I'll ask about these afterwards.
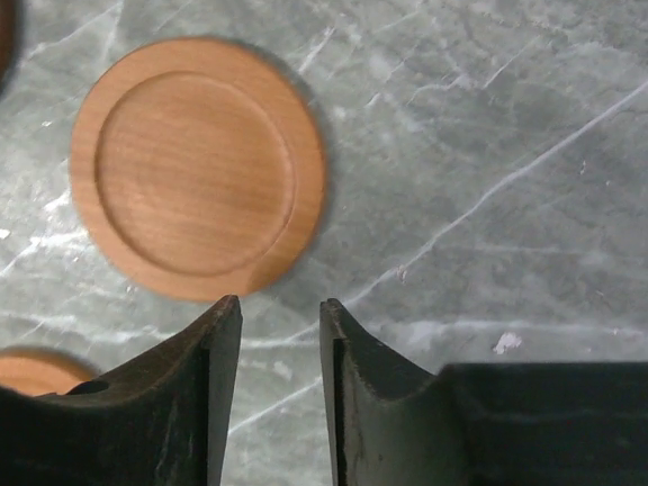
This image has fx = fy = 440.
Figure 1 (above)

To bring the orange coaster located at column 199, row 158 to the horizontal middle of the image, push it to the right.
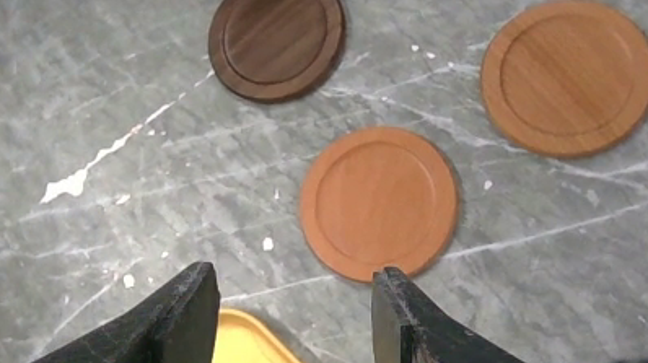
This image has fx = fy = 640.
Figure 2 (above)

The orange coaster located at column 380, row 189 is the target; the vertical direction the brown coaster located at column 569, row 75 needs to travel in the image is down.
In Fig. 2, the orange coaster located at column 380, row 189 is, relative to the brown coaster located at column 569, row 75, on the left.
